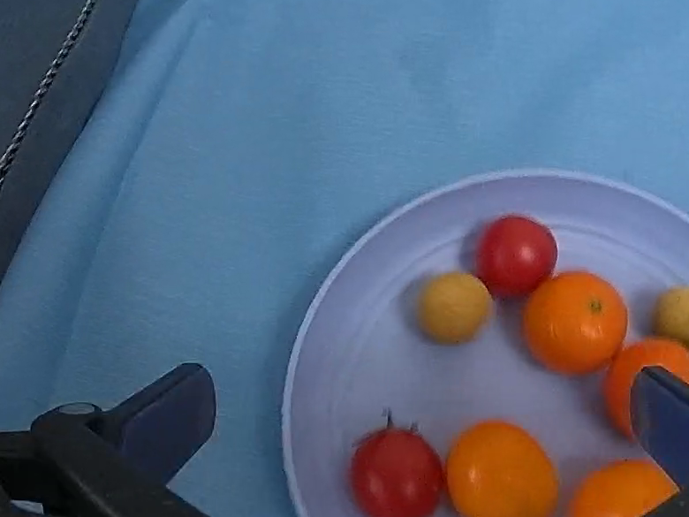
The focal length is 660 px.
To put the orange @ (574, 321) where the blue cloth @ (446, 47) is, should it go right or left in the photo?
left
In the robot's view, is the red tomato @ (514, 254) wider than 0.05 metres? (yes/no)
no
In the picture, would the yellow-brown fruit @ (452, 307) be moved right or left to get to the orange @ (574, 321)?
right
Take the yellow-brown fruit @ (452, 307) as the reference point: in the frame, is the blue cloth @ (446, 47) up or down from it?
up
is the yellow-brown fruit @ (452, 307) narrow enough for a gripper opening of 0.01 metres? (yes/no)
no
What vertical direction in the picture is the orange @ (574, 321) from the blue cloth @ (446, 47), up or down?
down
